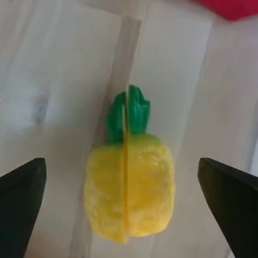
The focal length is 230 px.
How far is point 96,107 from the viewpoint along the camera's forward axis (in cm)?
14.4

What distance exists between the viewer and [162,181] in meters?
0.117

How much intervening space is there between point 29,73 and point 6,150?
49 mm

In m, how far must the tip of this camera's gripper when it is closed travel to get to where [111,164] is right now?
0.010

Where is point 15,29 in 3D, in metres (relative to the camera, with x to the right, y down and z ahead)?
(-0.067, -0.058, 0.131)

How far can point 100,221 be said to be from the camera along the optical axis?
4.45 inches

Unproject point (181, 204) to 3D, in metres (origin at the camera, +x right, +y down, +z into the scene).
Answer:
(0.035, 0.051, 0.162)

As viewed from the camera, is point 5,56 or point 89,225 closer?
point 5,56

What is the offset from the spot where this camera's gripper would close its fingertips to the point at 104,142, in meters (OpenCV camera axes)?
(-0.016, -0.010, 0.037)

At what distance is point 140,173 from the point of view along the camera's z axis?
0.113 m

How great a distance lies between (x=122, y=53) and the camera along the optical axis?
144mm

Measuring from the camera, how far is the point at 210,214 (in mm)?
166

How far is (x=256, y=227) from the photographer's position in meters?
0.079

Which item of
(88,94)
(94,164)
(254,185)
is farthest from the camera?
(88,94)

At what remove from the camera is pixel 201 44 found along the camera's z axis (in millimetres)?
153

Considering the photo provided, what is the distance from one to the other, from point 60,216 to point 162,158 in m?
0.078

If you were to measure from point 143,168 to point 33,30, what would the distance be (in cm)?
10.1

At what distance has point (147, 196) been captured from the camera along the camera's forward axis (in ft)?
0.370

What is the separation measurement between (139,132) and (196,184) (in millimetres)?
64

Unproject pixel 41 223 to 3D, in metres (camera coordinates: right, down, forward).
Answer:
(-0.056, 0.060, 0.145)

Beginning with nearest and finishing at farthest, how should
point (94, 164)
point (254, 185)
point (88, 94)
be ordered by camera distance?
point (254, 185), point (94, 164), point (88, 94)

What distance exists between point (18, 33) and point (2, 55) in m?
0.016

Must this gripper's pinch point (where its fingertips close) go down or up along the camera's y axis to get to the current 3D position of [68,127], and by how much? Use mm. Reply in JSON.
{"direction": "up", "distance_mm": 19}

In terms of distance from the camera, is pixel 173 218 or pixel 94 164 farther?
pixel 173 218

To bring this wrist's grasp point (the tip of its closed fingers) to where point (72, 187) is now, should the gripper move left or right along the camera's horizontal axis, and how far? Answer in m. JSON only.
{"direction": "left", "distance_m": 0.036}

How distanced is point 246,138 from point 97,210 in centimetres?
11.3

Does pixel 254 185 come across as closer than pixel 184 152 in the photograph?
Yes
